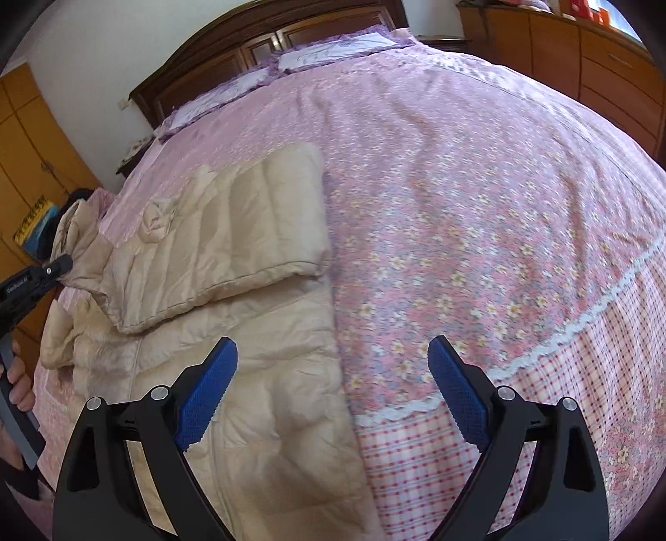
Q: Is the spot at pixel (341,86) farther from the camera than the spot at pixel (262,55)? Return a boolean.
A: false
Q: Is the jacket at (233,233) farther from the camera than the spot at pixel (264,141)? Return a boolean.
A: false
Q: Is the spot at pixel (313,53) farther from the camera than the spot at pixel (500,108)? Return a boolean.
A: true
